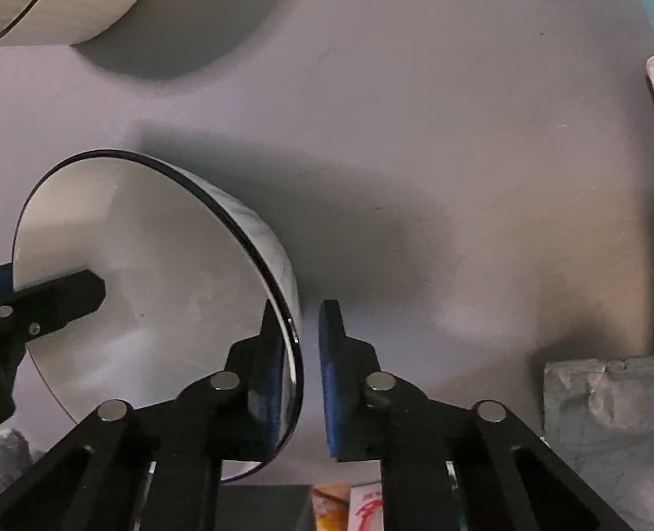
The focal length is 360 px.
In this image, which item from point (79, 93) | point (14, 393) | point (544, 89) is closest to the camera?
point (544, 89)

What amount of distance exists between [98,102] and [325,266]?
13.5cm

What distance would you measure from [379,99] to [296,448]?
16.3cm

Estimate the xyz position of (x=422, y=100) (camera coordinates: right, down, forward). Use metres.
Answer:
(0.037, -0.060, 0.122)

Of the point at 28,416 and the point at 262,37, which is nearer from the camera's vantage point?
the point at 262,37

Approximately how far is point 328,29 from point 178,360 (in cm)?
15.5

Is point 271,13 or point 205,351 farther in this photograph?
point 205,351

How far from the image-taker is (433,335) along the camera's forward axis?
143 millimetres

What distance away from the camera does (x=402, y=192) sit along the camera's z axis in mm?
131

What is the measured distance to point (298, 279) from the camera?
0.145m

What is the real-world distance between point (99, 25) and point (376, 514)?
3.592 ft

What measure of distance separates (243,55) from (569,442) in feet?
0.732

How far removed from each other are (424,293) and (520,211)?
0.164 ft

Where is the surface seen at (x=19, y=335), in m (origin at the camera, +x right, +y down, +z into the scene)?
(-0.106, 0.029, 0.091)

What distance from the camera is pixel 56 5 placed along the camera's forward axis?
0.077 meters

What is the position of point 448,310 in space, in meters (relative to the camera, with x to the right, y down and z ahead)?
(0.049, 0.019, 0.139)

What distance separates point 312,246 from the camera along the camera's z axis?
14.1 centimetres

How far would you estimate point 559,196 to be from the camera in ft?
0.402

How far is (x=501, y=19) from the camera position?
0.352ft

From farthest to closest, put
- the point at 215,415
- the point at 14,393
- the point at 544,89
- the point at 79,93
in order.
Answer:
the point at 14,393 > the point at 79,93 > the point at 544,89 > the point at 215,415

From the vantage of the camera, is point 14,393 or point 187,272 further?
point 14,393

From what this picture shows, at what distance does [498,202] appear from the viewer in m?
0.127

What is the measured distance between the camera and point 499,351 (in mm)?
141
